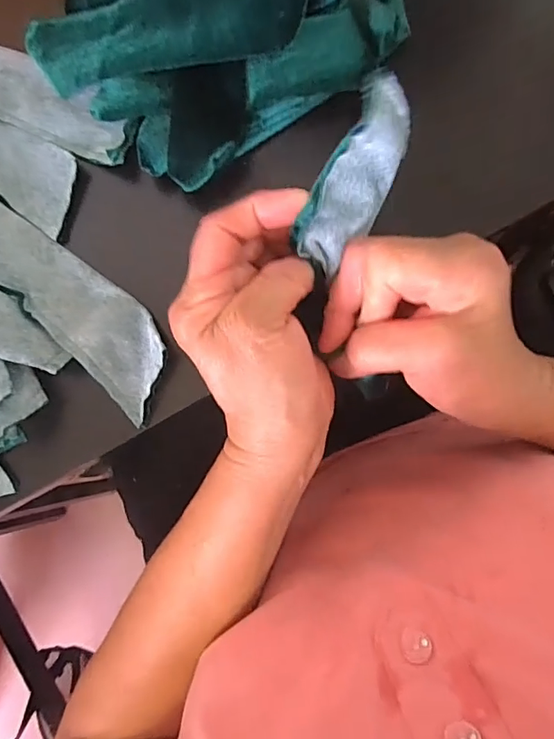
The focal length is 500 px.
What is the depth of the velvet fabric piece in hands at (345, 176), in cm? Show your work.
Endpoints: (402, 86), (312, 264)
Physical size ≈ 9.7 cm
Size in the image = √((402 - 312)² + (264 - 86)²) = 199 px
Distance = focal length × physical size / size in the image = 500 × 9.7 / 199 = 24.4 cm
